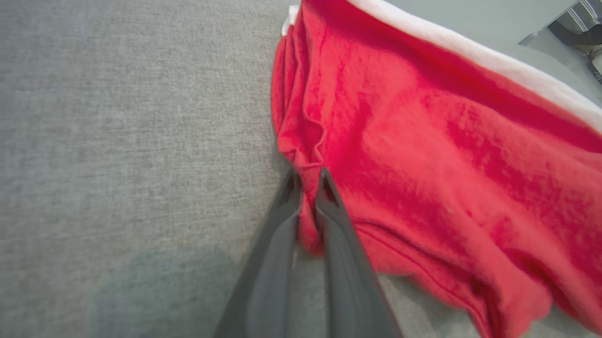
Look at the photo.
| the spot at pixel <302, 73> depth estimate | 12 centimetres |
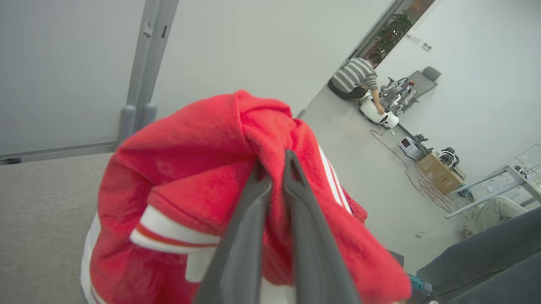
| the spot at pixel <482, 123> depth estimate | 238 centimetres |
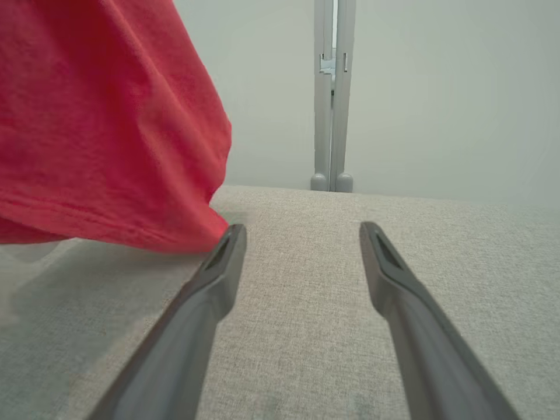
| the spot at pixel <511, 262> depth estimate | 24 centimetres |
